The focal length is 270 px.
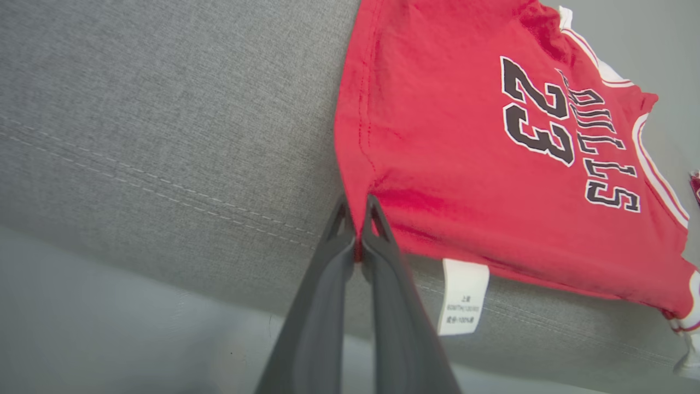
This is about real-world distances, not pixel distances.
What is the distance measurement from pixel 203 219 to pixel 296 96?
86 millimetres

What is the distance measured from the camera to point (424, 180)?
0.15 metres

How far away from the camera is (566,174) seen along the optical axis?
0.23 meters

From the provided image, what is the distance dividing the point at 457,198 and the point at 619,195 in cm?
19.5

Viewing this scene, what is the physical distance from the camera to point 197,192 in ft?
0.45

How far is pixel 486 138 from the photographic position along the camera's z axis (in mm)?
201

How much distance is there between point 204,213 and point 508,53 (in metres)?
0.29

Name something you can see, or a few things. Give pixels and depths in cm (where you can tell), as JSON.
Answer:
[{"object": "white label", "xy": [464, 295]}, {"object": "garment", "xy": [464, 137], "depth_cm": 18.9}]

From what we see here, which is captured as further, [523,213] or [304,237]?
[523,213]

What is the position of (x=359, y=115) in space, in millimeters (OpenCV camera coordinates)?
(6, -41, 150)

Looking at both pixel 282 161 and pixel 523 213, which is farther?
pixel 523 213

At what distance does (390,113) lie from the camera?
0.17 meters

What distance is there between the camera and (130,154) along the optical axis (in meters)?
0.13

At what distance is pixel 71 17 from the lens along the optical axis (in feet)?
0.41

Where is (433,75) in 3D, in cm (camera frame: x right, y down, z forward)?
(6.4, -8.6, 20.1)

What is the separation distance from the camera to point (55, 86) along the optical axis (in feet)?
0.39

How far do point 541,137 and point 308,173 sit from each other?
20.6 centimetres
